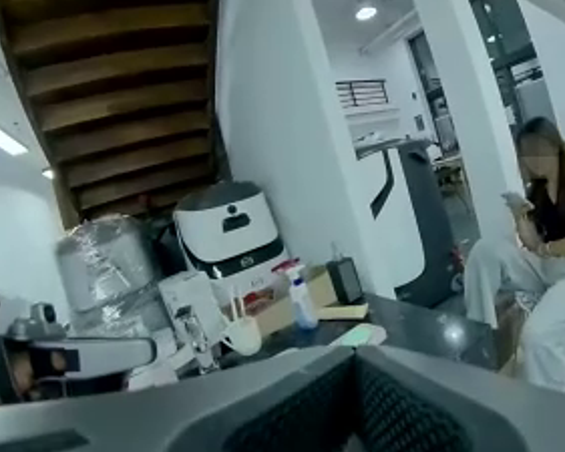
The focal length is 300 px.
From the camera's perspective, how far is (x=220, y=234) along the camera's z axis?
1716 mm

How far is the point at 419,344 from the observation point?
1.797ft

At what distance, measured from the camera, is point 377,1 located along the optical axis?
5.219 metres

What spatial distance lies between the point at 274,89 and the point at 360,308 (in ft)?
4.106

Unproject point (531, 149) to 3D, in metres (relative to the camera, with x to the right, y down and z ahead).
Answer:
(1.019, -0.312, 0.953)

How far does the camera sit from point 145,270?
1.696 m

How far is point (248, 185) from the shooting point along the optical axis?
1848 millimetres

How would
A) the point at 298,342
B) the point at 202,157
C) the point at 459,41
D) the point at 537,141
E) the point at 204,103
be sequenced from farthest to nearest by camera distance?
the point at 202,157 → the point at 204,103 → the point at 459,41 → the point at 537,141 → the point at 298,342

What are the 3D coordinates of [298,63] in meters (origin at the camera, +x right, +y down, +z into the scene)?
(0.047, -0.724, 1.254)

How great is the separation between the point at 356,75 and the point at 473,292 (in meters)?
6.219

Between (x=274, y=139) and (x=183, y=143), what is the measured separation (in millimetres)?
1150

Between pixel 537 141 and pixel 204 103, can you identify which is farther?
pixel 204 103

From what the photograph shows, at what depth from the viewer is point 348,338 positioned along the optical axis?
645 millimetres

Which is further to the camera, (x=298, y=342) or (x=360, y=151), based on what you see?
(x=360, y=151)

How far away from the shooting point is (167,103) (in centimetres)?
204.1

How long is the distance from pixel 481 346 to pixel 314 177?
107.6 cm

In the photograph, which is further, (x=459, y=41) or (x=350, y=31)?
(x=350, y=31)

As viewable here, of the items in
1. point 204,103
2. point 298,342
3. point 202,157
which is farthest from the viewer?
point 202,157

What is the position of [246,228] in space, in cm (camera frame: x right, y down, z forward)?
(-20.7, 1.2, 176.9)

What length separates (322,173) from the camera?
1350 millimetres

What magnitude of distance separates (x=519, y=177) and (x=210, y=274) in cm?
182.7

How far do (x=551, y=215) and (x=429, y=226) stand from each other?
0.718 meters

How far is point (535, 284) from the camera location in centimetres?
100.5
